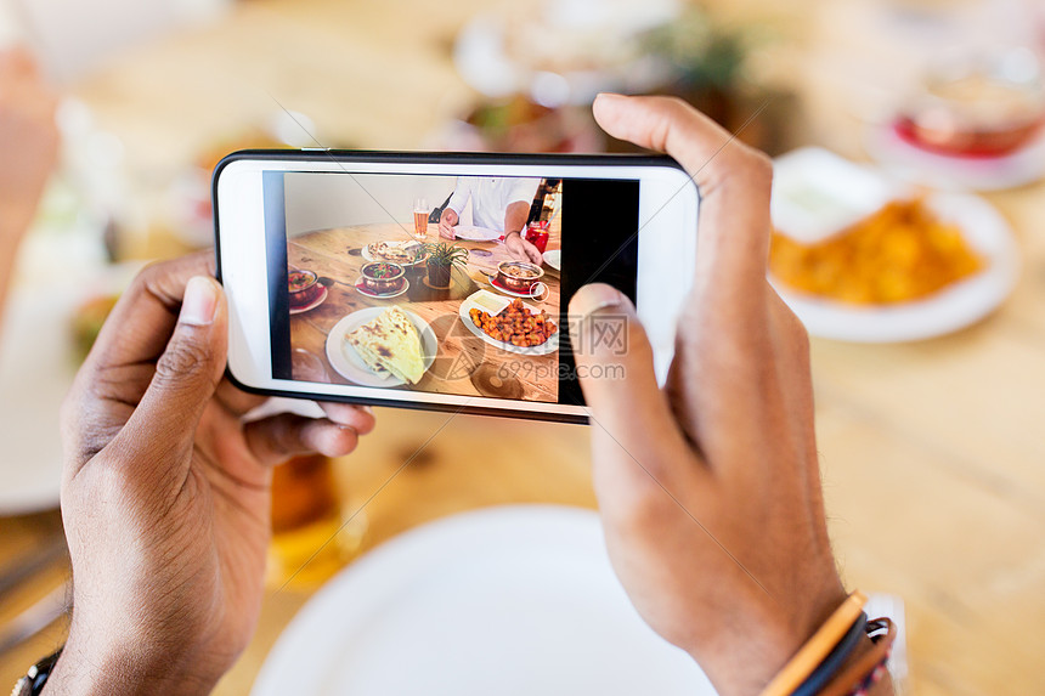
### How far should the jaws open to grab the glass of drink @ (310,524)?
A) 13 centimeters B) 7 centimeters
B

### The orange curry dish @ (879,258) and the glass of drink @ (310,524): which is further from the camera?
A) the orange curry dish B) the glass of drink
A

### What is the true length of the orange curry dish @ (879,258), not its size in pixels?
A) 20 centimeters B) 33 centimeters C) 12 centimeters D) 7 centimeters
A

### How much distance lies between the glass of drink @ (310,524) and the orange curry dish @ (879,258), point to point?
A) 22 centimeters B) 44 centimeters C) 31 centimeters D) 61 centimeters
D

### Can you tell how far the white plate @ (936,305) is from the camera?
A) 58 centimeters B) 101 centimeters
B

